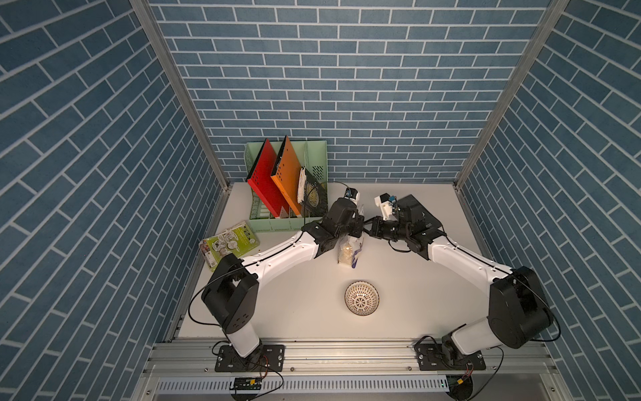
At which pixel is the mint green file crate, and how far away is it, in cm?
(311, 155), 105.6 cm
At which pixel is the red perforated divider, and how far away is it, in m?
(259, 176), 0.865 m
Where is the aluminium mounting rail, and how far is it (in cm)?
(503, 359), 69.3 cm
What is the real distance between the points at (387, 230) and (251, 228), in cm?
57.5
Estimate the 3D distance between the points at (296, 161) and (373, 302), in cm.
64.8
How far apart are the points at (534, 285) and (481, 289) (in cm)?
8.7
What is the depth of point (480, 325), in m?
0.545
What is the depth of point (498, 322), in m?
0.463
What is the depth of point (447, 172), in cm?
123.1
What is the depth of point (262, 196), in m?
0.891
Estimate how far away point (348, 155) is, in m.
1.137
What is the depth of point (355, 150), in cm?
111.3
